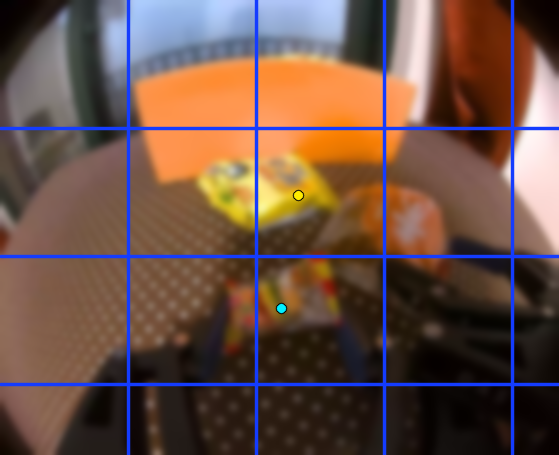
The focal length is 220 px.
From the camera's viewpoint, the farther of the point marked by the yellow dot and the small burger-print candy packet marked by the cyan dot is the point marked by the yellow dot.
